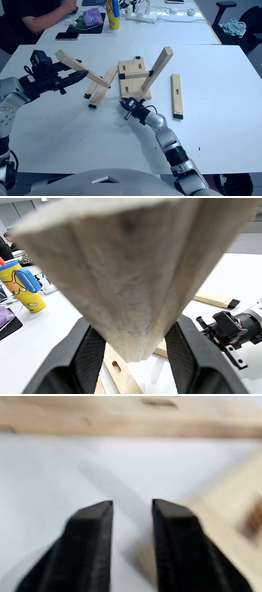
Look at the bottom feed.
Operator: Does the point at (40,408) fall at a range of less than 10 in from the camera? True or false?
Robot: True.
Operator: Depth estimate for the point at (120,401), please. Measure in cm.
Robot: Depth: 18.8 cm.
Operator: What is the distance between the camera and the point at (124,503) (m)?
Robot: The point at (124,503) sits about 0.146 m away.
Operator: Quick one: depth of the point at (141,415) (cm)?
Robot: Roughly 18.5 cm.
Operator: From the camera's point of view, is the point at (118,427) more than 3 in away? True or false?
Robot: True.
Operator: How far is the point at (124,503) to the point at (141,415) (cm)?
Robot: Around 7.2 cm, point to point.
